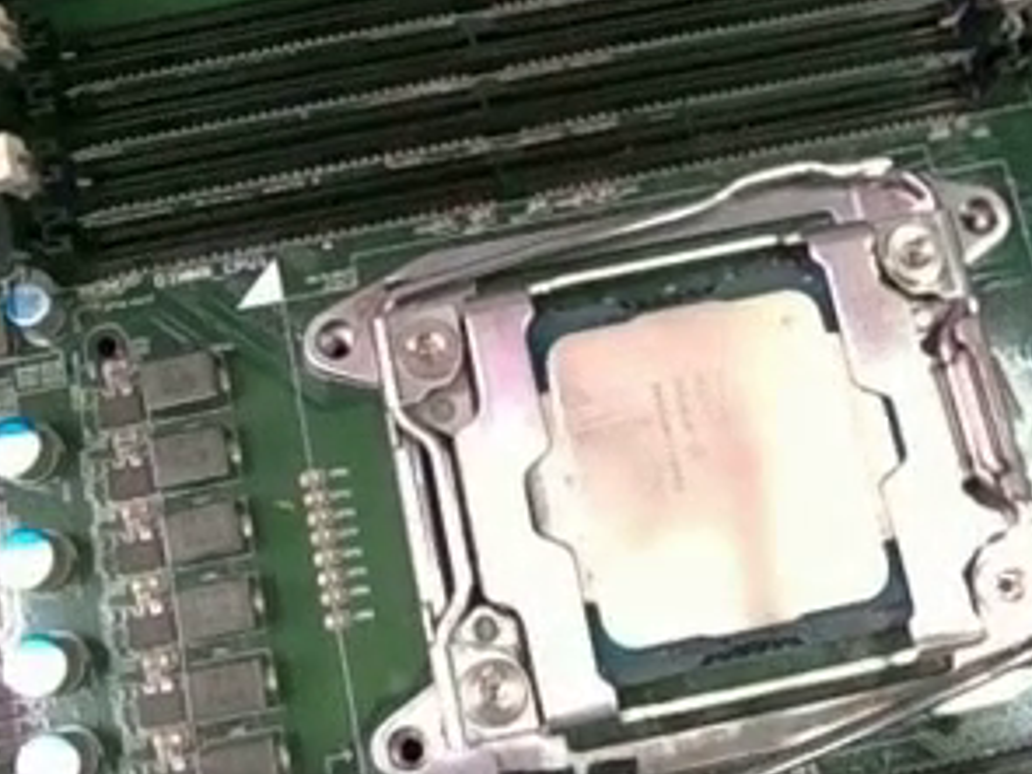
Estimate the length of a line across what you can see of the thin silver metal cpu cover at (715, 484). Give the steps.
Real size ≈ 8.3 cm
Edges: (415, 561), (1005, 411)
Apparent size = √((1005 - 415)² + (561 - 411)²) = 609 px
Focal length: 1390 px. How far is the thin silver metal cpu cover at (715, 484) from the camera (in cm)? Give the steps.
Depth = focal length · real size / apparent size = 1390 · 8.3 / 609 = 18.9 cm
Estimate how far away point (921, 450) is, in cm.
18.6
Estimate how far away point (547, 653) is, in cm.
18.0
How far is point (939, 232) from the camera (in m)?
0.196
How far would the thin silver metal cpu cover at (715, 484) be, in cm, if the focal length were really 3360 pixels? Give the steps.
Depth = focal length · real size / apparent size = 3360 · 8.3 / 609 = 45.8 cm
